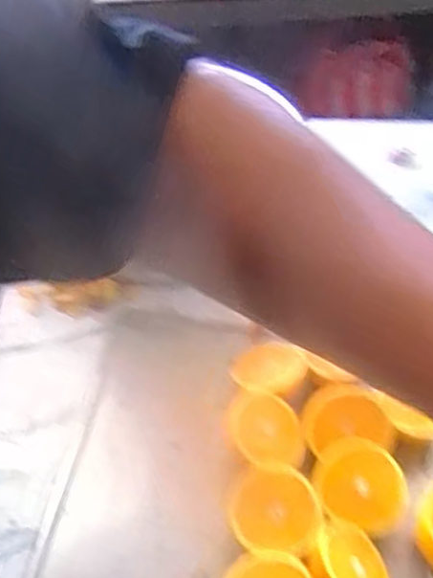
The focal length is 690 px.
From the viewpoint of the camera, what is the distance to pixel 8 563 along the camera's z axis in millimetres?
549

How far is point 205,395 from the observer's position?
2.185 ft

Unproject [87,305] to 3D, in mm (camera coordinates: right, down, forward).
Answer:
(-141, 19, 752)

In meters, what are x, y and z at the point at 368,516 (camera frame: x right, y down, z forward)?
(0.129, 0.193, 0.578)

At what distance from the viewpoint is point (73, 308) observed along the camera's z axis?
0.75 m

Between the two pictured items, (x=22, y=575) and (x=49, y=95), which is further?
(x=22, y=575)

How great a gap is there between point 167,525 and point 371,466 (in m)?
0.18

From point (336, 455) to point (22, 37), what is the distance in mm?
460

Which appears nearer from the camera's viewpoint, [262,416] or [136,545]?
[136,545]

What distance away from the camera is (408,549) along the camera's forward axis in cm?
57.0

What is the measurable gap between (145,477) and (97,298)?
22.7 cm

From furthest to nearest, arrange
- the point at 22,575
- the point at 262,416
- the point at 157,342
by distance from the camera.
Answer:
the point at 157,342 → the point at 262,416 → the point at 22,575

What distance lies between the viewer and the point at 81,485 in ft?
1.97

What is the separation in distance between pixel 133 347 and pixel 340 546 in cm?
29.5

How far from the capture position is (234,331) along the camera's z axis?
2.419 feet

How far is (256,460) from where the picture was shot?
59.4 cm

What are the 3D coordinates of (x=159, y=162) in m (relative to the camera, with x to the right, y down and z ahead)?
(-0.022, -0.049, 0.269)

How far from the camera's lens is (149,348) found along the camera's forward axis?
71.9cm

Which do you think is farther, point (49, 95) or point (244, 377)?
point (244, 377)

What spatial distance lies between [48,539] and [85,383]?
0.16m

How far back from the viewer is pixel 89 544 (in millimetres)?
561

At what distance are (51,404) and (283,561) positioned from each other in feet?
0.89

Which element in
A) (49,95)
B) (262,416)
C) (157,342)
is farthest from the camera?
(157,342)
